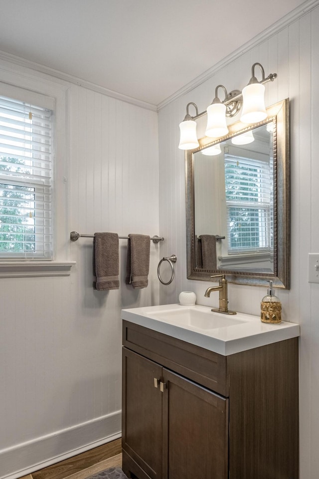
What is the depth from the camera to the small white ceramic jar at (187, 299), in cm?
203.5
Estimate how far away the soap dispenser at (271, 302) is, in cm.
150.0
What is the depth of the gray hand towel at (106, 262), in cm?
206.4
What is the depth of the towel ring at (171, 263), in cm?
226.6
